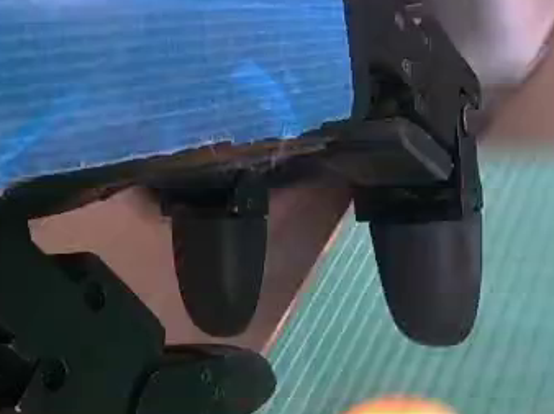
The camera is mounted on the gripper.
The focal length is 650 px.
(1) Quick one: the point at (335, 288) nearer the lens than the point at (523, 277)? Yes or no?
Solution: no
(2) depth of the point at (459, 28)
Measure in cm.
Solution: 164.3
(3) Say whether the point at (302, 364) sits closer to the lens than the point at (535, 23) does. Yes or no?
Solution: yes
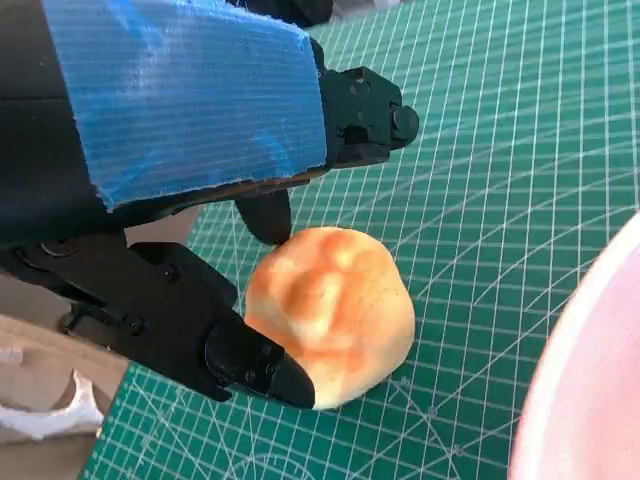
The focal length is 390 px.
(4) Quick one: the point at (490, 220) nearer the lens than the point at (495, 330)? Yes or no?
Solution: no
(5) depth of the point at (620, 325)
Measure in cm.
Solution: 7.4
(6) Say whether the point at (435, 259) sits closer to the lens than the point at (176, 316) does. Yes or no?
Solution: no
